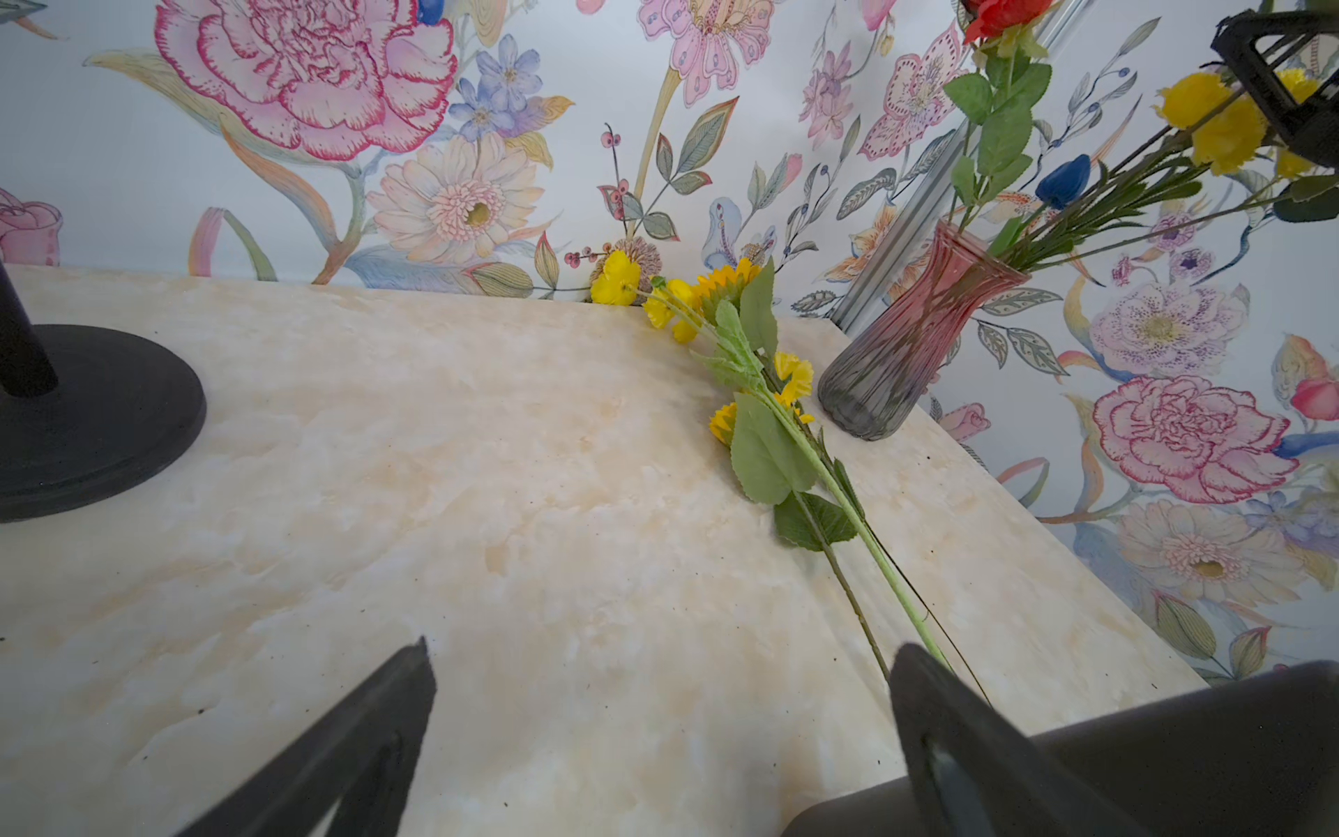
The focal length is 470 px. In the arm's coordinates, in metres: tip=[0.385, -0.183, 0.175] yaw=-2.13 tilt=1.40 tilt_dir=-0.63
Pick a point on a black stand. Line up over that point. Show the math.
Black stand: pixel (109, 434)
Where the gripper would land: below the picture
Gap right in the picture ~ -0.226 m
Gap up in the picture ~ 0.126 m
Picture right, in the arm's axes = (cos(yaw), sin(yaw)) = (cos(-2.13), sin(-2.13)) = (-0.531, -0.848)
Picture up, in the arm's axes = (-sin(yaw), cos(yaw)) = (0.848, -0.531)
Move = gap right * picture right + gap up * picture up = -0.226 * (-0.531, -0.848) + 0.126 * (0.848, -0.531) = (0.227, 0.125) m
Goal = tip + move = (0.385, -0.183) + (0.227, 0.125) = (0.612, -0.058) m
Length of the move = sqrt(0.227**2 + 0.125**2) = 0.259 m
Lined up to begin with (within 0.02 m)? 0.259 >= 0.02, so no
